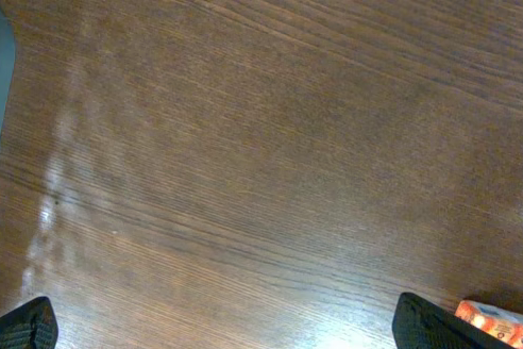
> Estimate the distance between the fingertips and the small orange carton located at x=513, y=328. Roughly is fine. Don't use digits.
twenty-four centimetres
